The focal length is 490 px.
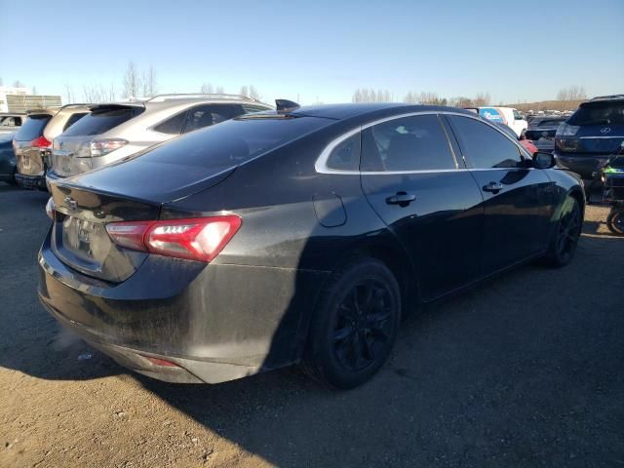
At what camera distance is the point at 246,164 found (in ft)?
8.57

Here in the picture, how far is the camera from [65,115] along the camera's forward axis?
9.23 meters

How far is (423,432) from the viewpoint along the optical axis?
8.43 ft

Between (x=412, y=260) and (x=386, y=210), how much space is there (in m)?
0.43

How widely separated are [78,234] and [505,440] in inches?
98.4

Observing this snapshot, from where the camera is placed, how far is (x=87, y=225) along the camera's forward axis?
8.64 ft

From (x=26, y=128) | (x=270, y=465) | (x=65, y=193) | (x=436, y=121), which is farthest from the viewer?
(x=26, y=128)

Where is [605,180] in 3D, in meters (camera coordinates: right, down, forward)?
(3.91, -0.71, 6.56)

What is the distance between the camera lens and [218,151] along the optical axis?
2.97 metres

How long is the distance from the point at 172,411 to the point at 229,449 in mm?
500

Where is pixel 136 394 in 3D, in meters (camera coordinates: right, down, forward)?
(-1.04, 0.96, 2.95)

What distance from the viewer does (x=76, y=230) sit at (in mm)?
2748

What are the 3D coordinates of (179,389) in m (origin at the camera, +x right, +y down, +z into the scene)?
(-0.81, 0.95, 3.01)

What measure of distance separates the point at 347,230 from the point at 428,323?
1505mm

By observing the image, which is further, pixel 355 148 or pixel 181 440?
pixel 355 148

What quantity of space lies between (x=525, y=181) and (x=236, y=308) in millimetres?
3085

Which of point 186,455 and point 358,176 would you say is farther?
point 358,176

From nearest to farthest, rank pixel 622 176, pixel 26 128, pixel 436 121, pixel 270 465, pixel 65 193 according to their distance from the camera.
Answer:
1. pixel 270 465
2. pixel 65 193
3. pixel 436 121
4. pixel 622 176
5. pixel 26 128

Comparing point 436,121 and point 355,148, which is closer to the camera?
point 355,148

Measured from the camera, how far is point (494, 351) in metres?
3.39

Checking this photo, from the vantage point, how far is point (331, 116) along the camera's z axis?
325cm

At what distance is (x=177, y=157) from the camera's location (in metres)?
3.04

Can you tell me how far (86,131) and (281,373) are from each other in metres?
5.03
